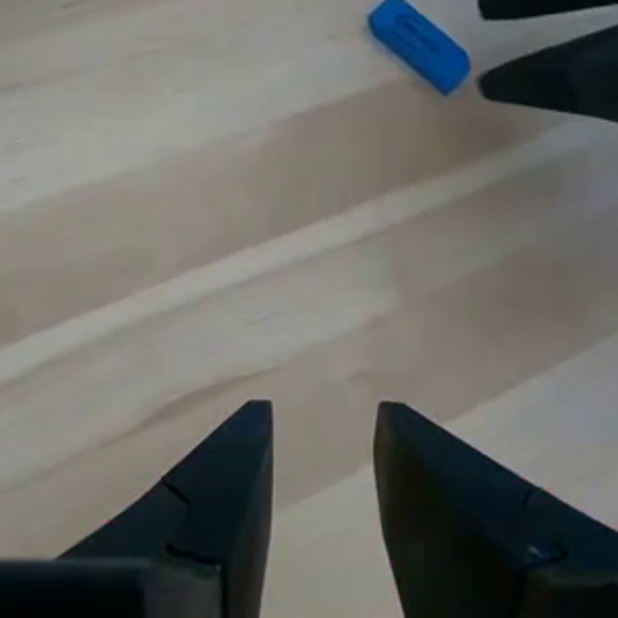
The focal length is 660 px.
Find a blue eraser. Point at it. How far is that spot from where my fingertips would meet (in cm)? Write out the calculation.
Where the fingertips would meet: at (326, 437), depth ≈ 11.0 cm
Blue eraser: at (402, 27), depth ≈ 29.3 cm
Forward = object depth − fingertip depth = 29.3 − 11.0 = 18.3 cm
Right of the fingertips ≈ 5.1 cm
Down from the fingertips ≈ -15.0 cm
Straight-line distance = √(forward² + right² + down²) = √(18.3² + 5.1² + (-15.0)²) = 24.2 cm
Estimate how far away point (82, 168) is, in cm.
25.2
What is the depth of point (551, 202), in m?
0.29
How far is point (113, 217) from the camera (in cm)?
25.0
